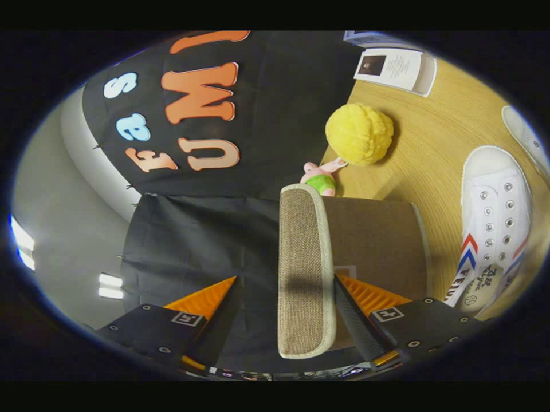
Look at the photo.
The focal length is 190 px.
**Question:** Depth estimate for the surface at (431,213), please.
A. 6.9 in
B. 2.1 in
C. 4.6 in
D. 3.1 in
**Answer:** A.

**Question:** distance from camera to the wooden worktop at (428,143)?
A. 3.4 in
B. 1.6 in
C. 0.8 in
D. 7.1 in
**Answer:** D.

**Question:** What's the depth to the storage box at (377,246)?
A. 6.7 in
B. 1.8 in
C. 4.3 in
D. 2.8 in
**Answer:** A.

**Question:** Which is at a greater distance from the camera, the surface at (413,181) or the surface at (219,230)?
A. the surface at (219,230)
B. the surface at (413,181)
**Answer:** A.

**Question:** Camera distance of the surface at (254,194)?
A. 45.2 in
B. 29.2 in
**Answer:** A.

